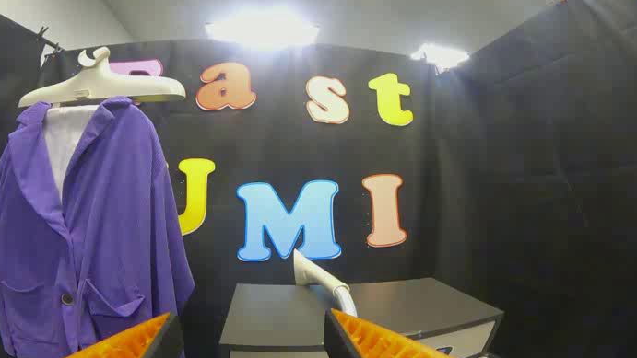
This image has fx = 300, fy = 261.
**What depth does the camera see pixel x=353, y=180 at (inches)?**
Approximately 43.8 inches

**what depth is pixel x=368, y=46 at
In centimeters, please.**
Approximately 331.8 centimeters

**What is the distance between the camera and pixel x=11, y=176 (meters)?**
Approximately 0.330 meters

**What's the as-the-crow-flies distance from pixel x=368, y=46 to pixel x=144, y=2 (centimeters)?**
Approximately 255.4 centimeters

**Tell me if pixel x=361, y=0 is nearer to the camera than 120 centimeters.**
Nope

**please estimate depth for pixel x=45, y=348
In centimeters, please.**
Approximately 28.1 centimeters

